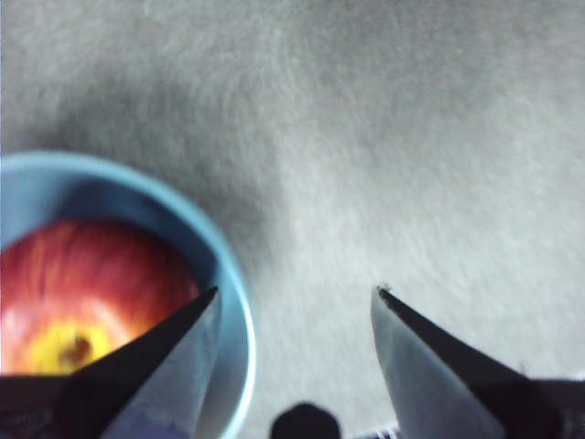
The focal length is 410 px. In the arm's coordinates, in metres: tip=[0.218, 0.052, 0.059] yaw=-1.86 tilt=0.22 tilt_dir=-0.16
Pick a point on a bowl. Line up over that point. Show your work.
Bowl: at (232, 302)
Going straight down, the gripper lands at: (302, 256)
Error right in the picture ≈ -0.026 m
Error up in the picture ≈ -0.010 m
Picture right, in the arm's axes = (cos(yaw), sin(yaw)) = (cos(-1.86), sin(-1.86)) = (-0.285, -0.958)
Picture up, in the arm's axes = (-sin(yaw), cos(yaw)) = (0.958, -0.285)
Move = error right × picture right + error up × picture up = -0.026 × (-0.285, -0.958) + (-0.010) × (0.958, -0.285) = (-0.002, 0.028) m
Target = tip + move = (0.218, 0.052) + (-0.002, 0.028) = (0.216, 0.080) m
Length of the move = √((-0.002)² + 0.028²) = 0.028 m
Already lined up (within 0.02 m)? 0.028 ≥ 0.02, so no
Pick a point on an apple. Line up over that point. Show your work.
Apple: at (83, 292)
Going straight down, the gripper lands at: (302, 256)
Error right in the picture ≈ -0.065 m
Error up in the picture ≈ 0.004 m
Picture right, in the arm's axes = (cos(yaw), sin(yaw)) = (cos(-1.86), sin(-1.86)) = (-0.285, -0.958)
Picture up, in the arm's axes = (-sin(yaw), cos(yaw)) = (0.958, -0.285)
Move = error right × picture right + error up × picture up = -0.065 × (-0.285, -0.958) + 0.004 × (0.958, -0.285) = (0.022, 0.061) m
Target = tip + move = (0.218, 0.052) + (0.022, 0.061) = (0.240, 0.113) m
Length of the move = √(0.022² + 0.061²) = 0.065 m
Already lined up (within 0.02 m)? 0.065 ≥ 0.02, so no
